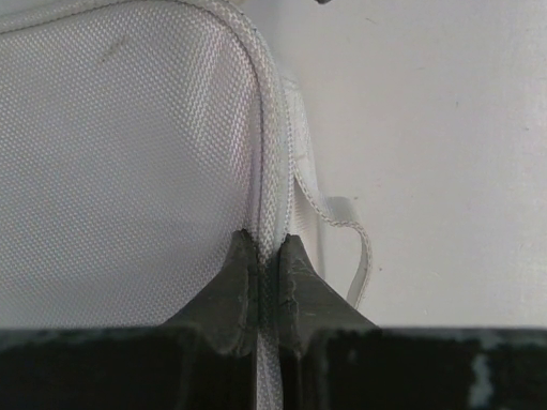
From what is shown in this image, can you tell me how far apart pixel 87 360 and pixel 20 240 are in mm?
151

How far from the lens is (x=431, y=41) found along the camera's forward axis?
0.208m

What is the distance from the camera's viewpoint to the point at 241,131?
0.136 meters

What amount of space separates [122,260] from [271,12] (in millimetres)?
137

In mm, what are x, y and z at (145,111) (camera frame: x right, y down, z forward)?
(-39, -28, 141)

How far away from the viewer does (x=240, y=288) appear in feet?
0.322

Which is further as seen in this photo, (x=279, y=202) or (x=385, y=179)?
(x=385, y=179)

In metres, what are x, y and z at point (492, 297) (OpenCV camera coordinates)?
(0.106, 0.044, 0.221)

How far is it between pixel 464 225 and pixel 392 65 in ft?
0.271

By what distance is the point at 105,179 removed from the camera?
0.499ft

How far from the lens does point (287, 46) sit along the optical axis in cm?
22.1

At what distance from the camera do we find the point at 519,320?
22.1cm

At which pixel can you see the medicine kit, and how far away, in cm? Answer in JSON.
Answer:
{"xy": [35, 143], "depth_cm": 15.4}

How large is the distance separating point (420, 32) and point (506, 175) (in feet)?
0.252

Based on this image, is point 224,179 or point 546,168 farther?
point 546,168

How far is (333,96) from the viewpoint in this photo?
0.220m

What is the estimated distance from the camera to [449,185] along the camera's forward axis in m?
0.217

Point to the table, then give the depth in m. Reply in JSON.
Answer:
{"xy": [484, 143], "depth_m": 0.211}

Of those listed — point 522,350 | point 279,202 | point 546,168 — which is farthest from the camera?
point 546,168
